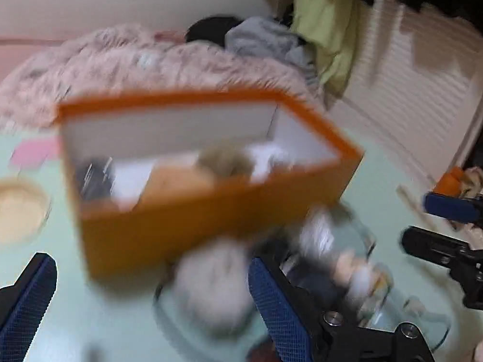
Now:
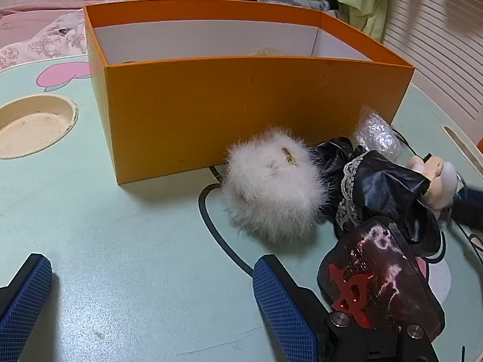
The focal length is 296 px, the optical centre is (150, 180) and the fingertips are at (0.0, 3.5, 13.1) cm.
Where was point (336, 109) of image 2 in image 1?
[286, 202]
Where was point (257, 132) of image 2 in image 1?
[207, 240]
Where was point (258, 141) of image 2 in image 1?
[204, 251]
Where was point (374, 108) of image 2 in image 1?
[319, 199]
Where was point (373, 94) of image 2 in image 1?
[320, 190]
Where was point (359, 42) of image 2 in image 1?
[313, 125]
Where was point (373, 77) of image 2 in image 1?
[320, 177]
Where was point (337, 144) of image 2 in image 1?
[275, 246]
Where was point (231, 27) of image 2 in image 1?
[193, 116]
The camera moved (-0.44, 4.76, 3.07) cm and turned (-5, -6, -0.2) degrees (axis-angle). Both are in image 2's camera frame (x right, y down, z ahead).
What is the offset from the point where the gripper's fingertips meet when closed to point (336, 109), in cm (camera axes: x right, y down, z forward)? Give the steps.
Same point in image 1: (286, 202)
Lens distortion: too large to triangulate
Depth ≈ 15.5 cm
Right of the camera ≈ 11.6 cm
Down from the camera ≈ -4.4 cm
Offset = (right, down, depth) − fingertips = (11.6, -4.4, 15.5) − (0.0, 3.5, 13.1) = (11.6, -7.9, 2.4) cm
Between the fingers? no
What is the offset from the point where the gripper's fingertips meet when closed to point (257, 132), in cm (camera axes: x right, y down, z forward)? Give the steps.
Same point in image 1: (207, 240)
Lens distortion: small
Corrected for the turn = (207, 240) rotated by (5, 6, 0.2) degrees = (239, 215)
Disparity in y = 215 − 132 = 83 px
Pixels from centre = 215 − 180 = 35 px
Depth = (focal length × move down − pixels from centre × move ahead) / disparity = (296 × 4.76 − 35 × 3.07) / 83 = (1408.96 − 107.45) / 83 = 1301.51 / 83 = 15.7 cm
Right of the camera ≈ 6.0 cm
Down from the camera ≈ -2.7 cm
Offset = (right, down, depth) − fingertips = (6.0, -2.7, 15.7) − (0.0, 3.5, 13.1) = (6.0, -6.2, 2.6) cm
Between the fingers? no
